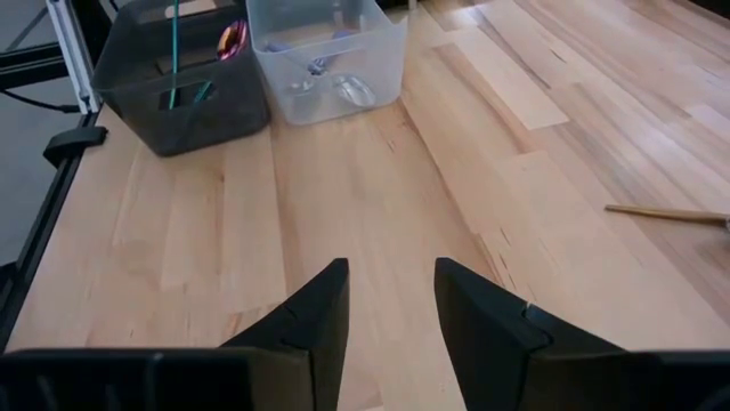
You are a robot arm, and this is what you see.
Estimate the extra distance from the camera to the surface at (501,45) compared with the surface at (594,238).
=> About 178 mm
Estimate the extra distance from the camera to the surface at (397,99) compared with the surface at (129,296).
=> About 121 mm
Estimate the extra distance from the camera to the surface at (413,195) compared with the surface at (619,270).
=> About 59 mm
depth from camera for the surface at (218,198)
=> About 321 mm
Can you measure the surface at (501,45) to the surface at (397,99)?
=> About 161 mm
